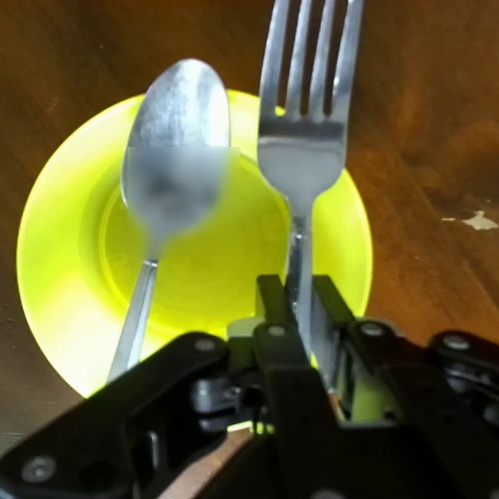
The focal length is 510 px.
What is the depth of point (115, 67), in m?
0.202
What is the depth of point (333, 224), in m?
0.187
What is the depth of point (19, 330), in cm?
22.7
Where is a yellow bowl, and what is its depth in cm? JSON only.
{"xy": [79, 244], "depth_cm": 20.8}
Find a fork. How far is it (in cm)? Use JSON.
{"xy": [301, 146], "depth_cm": 16.2}
